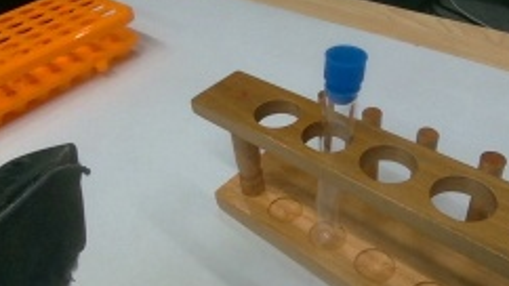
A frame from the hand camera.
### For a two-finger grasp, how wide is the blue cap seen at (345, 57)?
0.6 inches

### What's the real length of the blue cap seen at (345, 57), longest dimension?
0.9 inches

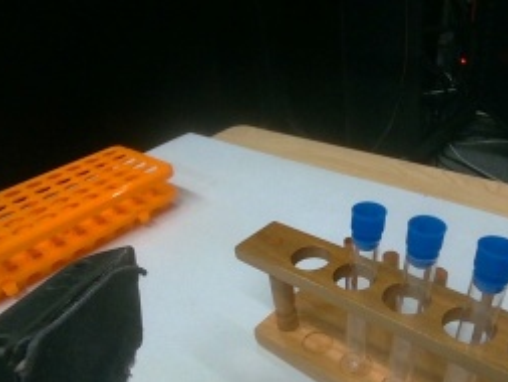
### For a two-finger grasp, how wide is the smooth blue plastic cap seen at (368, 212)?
0.6 inches

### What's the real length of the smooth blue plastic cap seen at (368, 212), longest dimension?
0.8 inches

